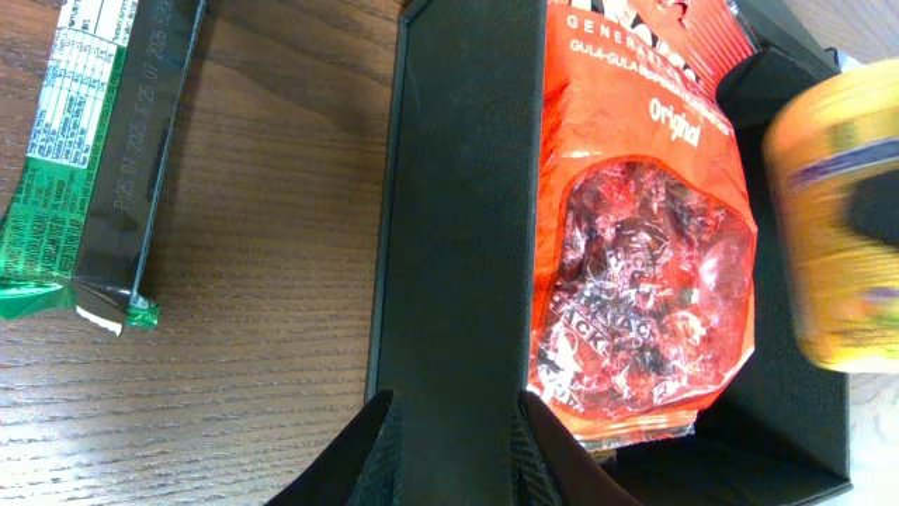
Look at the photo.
Q: Based on the wrist camera image, which vertical direction must the end effector shift to point directly at the green snack bar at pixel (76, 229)? Use a full sentence. In the camera picture, the jaws need to travel toward the green snack bar by going up.
from the fingertips, is the red bag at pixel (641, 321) under 5.5 in away
Return a boolean. True
How much further along its pointing direction must the tool tip go to reach the level of the green snack bar? Use a full sentence. Projected onto the approach axis, the distance from the fingertips to the green snack bar comes to 1.2 in.
To grab the green snack bar, do I steer left or right? Use a full sentence. The green snack bar is positioned to the gripper's left.
